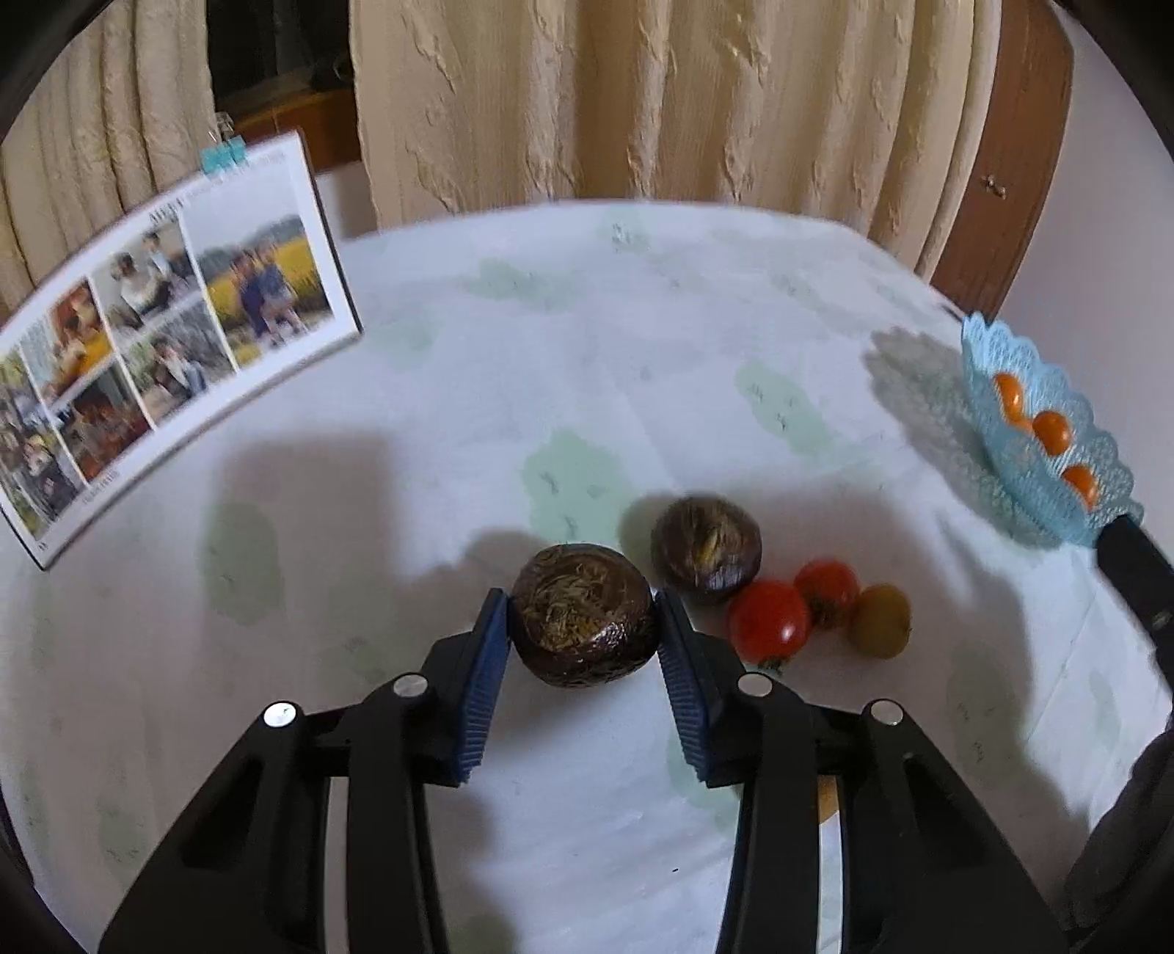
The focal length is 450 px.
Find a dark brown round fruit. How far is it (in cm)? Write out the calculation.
Position in the image: (585, 627)
Endpoints: (512, 627), (651, 600)
Size in the image = sqrt((651 - 512)^2 + (627 - 600)^2) = 142 px
Real size ≈ 3.6 cm
Distance from the camera = focal length * real size / size in the image = 450 * 3.6 / 142 = 11.4 cm
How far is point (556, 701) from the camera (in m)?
0.132
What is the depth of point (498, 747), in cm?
12.1
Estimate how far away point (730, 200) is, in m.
0.546
